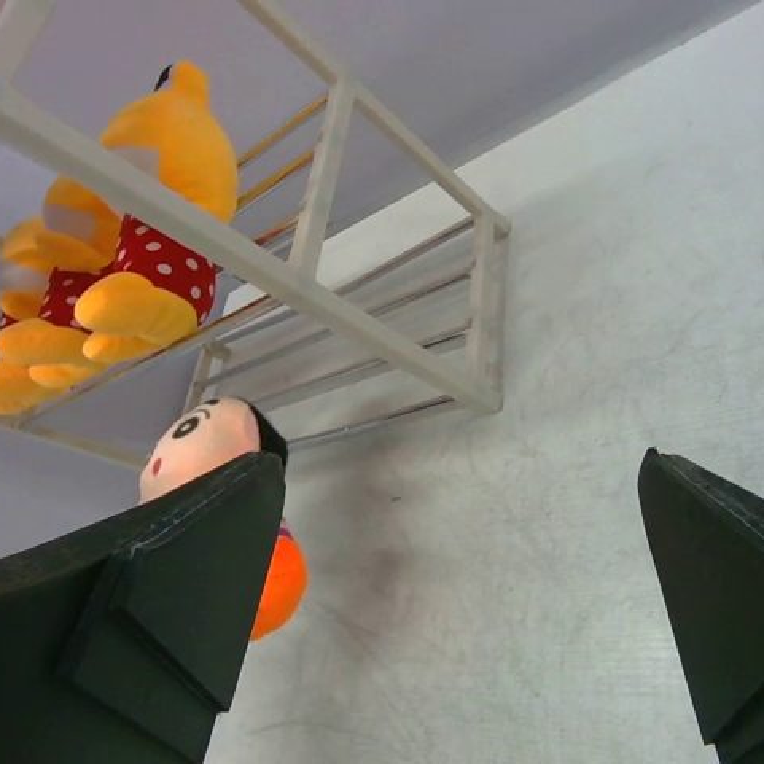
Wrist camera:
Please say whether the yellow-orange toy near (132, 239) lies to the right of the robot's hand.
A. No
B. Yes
A

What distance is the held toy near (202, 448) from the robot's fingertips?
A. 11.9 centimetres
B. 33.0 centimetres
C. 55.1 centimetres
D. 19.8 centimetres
B

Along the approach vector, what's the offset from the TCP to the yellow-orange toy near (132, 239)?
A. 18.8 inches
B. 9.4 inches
B

